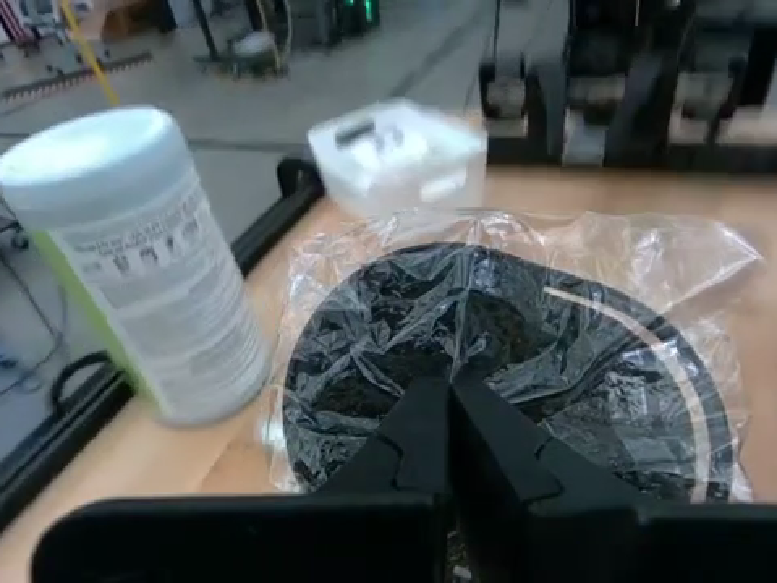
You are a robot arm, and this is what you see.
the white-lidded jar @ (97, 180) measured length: 22.9 centimetres.
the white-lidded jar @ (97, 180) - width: 9.6 centimetres.
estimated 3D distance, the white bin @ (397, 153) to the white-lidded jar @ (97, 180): 35.8 centimetres.
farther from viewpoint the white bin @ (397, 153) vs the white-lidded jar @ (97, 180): The white bin.
